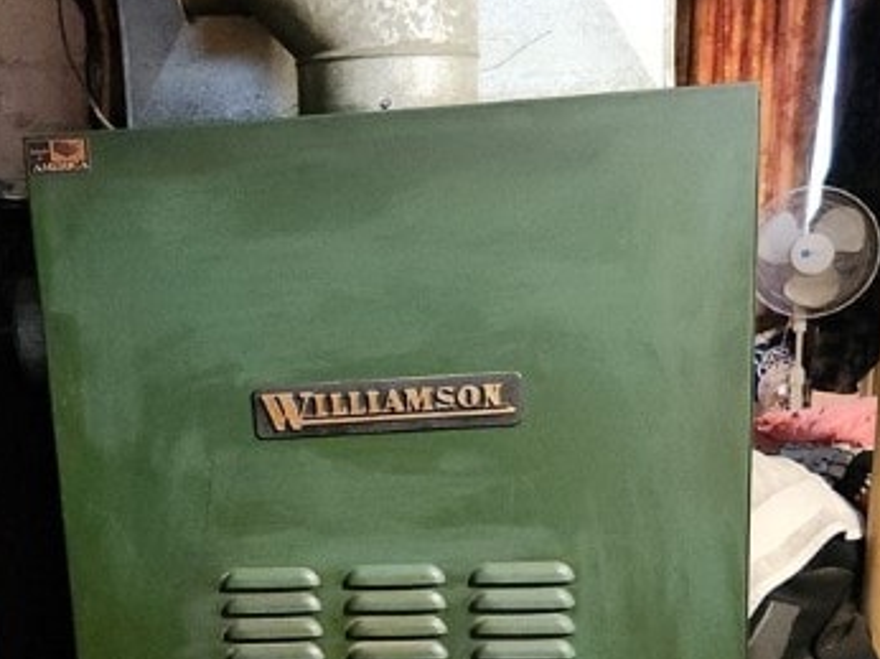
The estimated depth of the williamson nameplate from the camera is 119.4 centimeters.
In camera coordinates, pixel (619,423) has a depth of 118.0 centimeters.
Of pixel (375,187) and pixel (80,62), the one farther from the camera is pixel (80,62).
